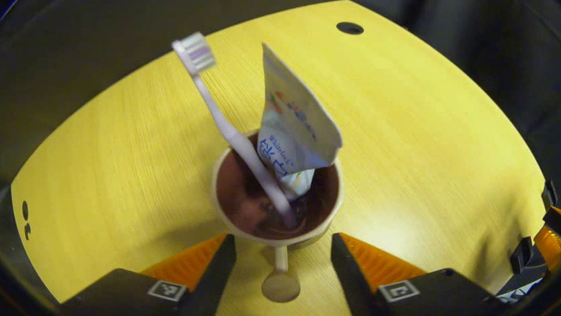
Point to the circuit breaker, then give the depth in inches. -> Circuit breaker not found
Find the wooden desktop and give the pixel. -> 124,165
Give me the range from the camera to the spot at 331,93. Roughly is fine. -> 9 in
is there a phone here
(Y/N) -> N
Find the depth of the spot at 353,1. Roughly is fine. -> 14 in
